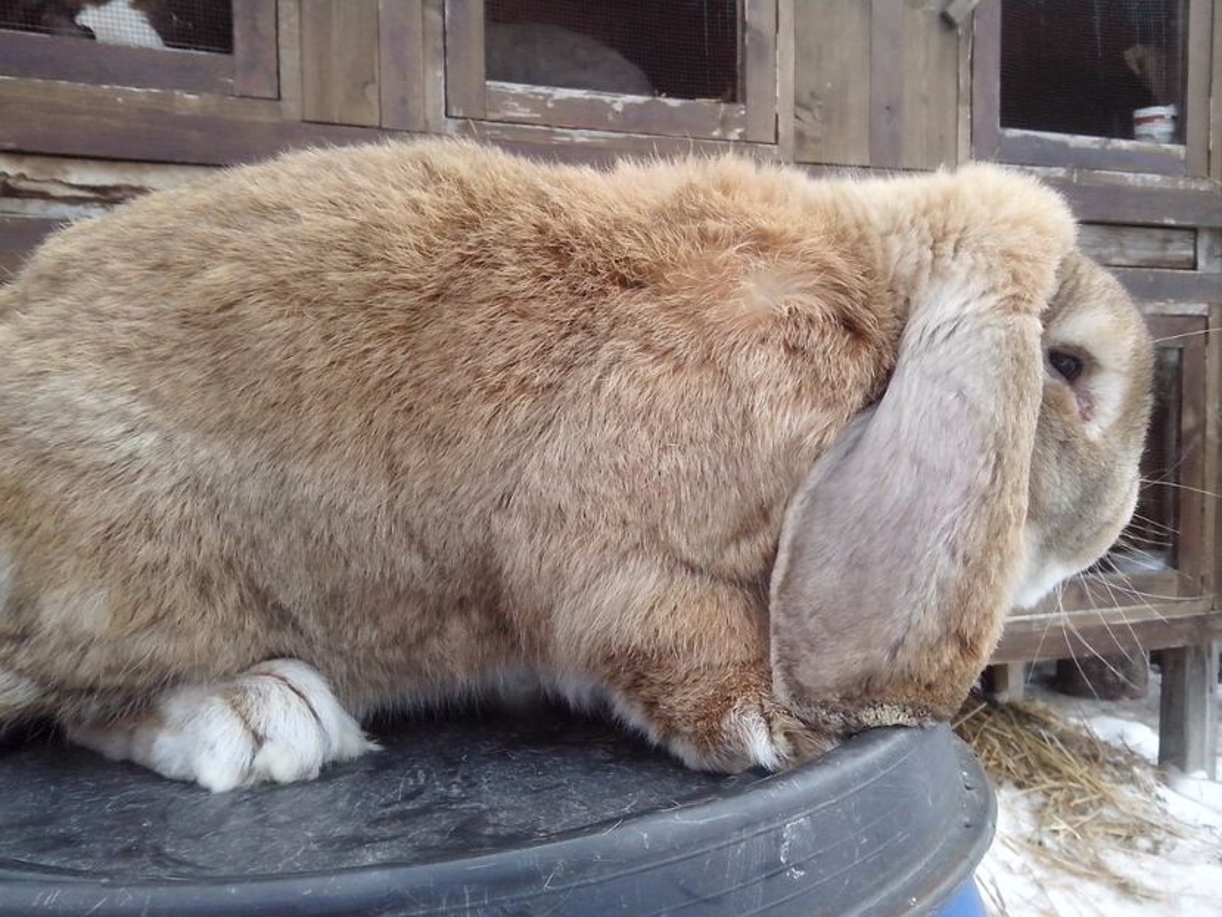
how wide would u say the wooden post @ x=1190, y=709 is
[centimeters] Just the number. Answer: 8
Depth reading at the wooden post @ x=1190, y=709 in centimeters? Just the number. Answer: 183
